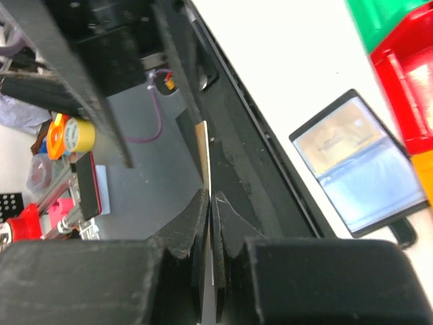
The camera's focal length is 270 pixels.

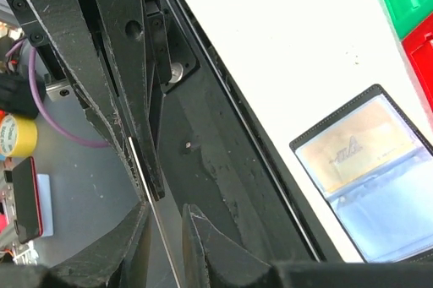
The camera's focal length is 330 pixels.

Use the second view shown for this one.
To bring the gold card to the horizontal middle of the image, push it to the left.
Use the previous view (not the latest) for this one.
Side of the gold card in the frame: right.
